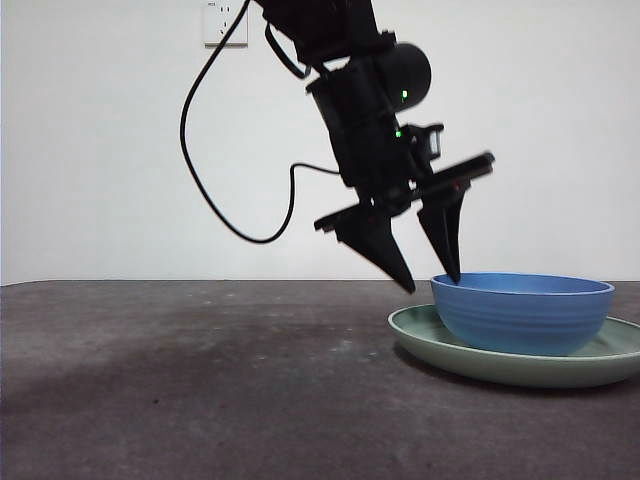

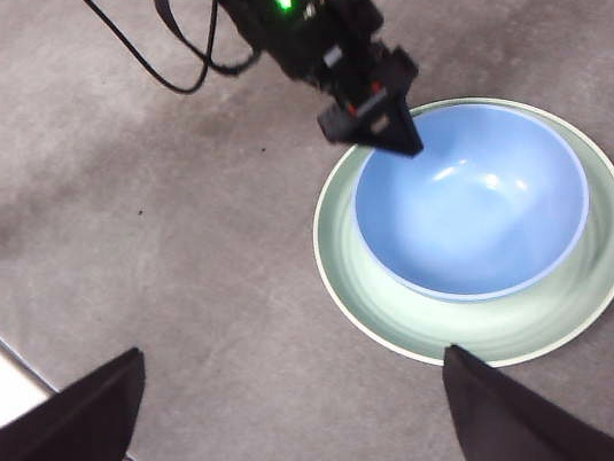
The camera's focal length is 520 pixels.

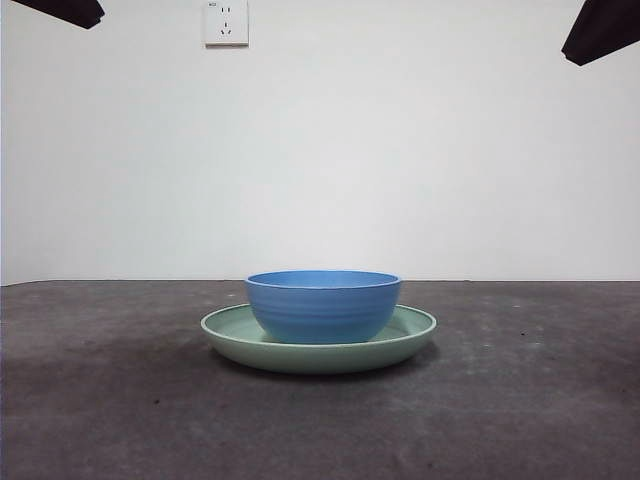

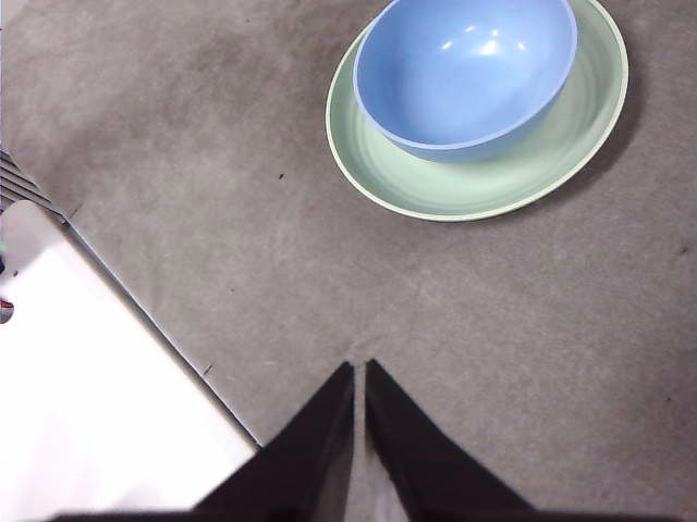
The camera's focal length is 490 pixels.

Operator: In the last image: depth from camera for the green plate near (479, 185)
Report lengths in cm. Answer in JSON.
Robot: {"estimate_cm": 32.9}
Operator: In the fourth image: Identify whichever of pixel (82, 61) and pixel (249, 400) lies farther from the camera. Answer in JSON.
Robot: {"estimate": "pixel (82, 61)"}
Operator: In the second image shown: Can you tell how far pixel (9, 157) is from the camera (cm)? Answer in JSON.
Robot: {"estimate_cm": 53.3}
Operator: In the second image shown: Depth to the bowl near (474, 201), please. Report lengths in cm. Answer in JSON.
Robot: {"estimate_cm": 37.9}
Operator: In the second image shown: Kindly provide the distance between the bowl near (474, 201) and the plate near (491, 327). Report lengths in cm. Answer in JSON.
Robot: {"estimate_cm": 9.5}
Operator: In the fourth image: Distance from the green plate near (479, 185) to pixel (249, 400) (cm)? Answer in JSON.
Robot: {"estimate_cm": 21.4}
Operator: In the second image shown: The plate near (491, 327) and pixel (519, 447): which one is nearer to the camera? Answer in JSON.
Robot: {"estimate": "pixel (519, 447)"}
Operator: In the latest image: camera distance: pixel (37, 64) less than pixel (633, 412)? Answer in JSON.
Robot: {"estimate": false}
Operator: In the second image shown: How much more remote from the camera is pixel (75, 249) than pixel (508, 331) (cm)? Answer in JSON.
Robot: {"estimate_cm": 12.7}
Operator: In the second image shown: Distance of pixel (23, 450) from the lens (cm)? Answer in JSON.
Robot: {"estimate_cm": 7.7}
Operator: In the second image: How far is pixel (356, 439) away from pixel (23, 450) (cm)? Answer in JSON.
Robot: {"estimate_cm": 27.9}
